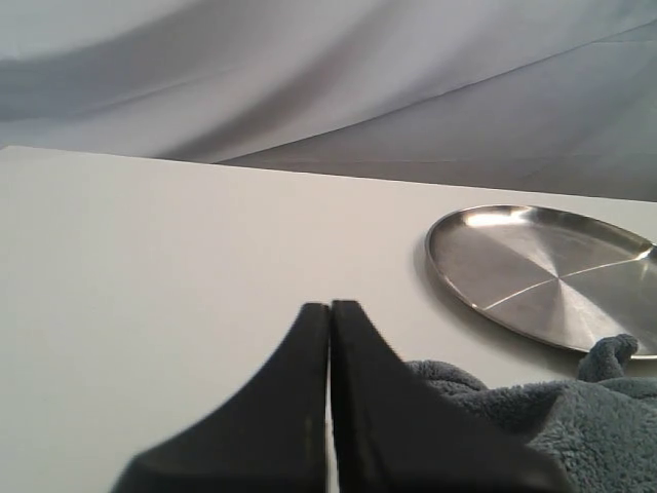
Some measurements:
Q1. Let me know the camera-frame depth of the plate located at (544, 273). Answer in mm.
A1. 498 millimeters

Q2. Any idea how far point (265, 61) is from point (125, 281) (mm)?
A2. 741 millimeters

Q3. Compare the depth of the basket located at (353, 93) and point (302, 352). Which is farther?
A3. The camera can't see the basket from here.

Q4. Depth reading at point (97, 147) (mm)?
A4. 1111 millimeters

